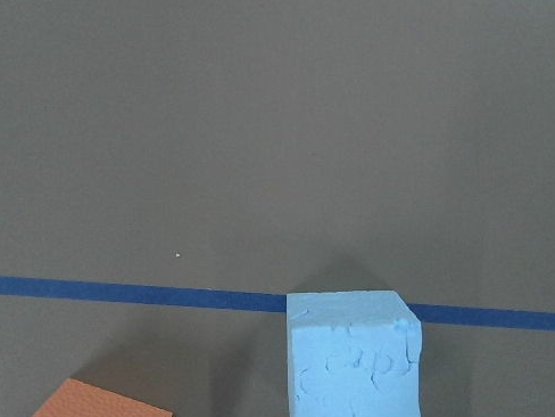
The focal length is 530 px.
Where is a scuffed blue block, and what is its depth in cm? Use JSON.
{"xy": [355, 342], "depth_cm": 22.7}
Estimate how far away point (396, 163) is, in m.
0.282
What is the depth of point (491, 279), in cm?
28.9
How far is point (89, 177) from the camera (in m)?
0.278
